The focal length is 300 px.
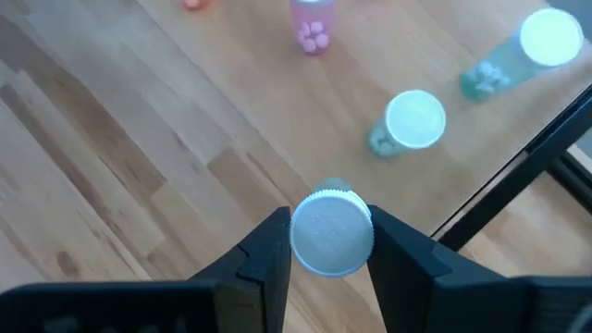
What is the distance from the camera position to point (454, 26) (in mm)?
196

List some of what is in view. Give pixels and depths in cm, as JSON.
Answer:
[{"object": "round white-capped bottle", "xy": [332, 230], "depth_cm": 9.4}, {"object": "wooden shelf", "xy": [139, 102], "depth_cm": 35.8}]

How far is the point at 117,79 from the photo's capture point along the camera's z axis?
36.1 cm

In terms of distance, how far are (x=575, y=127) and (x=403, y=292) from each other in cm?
15.3

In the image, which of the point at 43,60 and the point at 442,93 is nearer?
the point at 442,93

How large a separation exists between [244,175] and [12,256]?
29.4 centimetres

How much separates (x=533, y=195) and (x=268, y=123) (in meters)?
0.318

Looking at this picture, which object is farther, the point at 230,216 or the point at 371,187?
the point at 230,216

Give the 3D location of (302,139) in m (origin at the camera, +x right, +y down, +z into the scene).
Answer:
(0.000, -0.018, 0.197)

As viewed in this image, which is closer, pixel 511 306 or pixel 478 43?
pixel 511 306

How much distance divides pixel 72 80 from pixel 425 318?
17.81 inches

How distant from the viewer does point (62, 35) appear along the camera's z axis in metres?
0.368

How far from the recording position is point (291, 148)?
0.645ft

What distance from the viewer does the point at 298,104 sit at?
7.82 inches

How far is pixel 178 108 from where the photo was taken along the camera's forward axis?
356 mm

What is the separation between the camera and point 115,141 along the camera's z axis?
1.169ft

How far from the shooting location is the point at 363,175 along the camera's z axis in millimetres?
193

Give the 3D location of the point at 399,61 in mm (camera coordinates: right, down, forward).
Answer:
(64, -70, 197)
